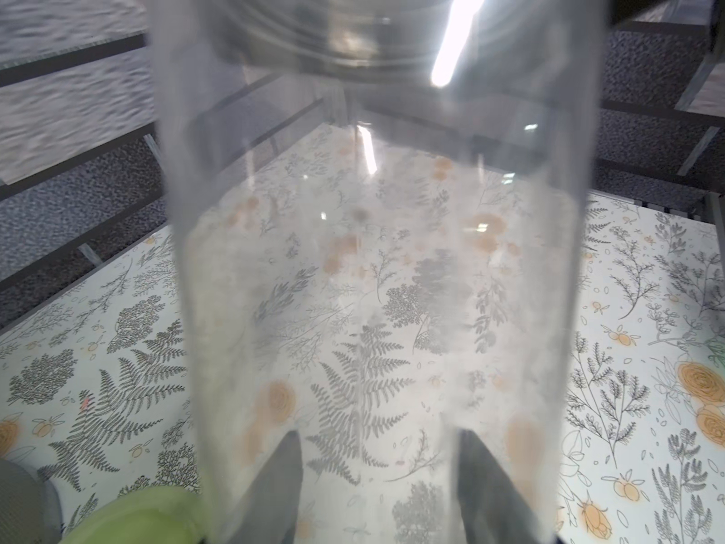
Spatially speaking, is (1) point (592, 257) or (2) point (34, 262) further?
(2) point (34, 262)

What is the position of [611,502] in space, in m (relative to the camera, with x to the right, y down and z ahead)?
(0.192, 0.166, 0.226)

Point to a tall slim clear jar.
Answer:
[374, 282]

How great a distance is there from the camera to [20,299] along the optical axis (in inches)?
16.29

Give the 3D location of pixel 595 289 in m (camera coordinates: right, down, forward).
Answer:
(0.278, 0.020, 0.352)

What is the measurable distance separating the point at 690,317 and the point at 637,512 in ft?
0.71

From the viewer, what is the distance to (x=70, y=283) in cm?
45.2

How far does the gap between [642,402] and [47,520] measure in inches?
19.75

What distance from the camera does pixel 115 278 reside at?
423mm

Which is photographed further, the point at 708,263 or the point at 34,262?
the point at 34,262

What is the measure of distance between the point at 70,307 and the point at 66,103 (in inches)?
9.23

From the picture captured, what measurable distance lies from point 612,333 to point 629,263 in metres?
0.12

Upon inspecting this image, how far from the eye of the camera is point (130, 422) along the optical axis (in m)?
0.30

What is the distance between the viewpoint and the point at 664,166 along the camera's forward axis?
1.515ft

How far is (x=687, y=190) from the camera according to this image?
1.522 feet

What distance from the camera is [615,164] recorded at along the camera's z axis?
498 millimetres

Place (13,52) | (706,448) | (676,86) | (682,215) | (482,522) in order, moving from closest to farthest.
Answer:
(482,522) < (706,448) < (13,52) < (676,86) < (682,215)

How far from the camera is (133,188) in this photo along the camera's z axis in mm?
478
